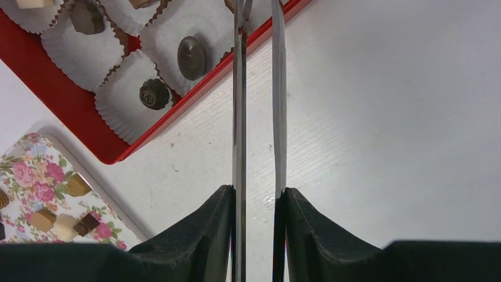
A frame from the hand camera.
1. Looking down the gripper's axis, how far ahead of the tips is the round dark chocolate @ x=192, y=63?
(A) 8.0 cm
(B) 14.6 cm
B
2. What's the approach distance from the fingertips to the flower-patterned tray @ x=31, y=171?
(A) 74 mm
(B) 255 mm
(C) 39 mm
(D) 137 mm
D
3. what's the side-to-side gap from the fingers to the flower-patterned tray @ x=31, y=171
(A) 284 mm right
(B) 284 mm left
B
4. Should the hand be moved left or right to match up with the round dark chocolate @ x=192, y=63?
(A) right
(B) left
B
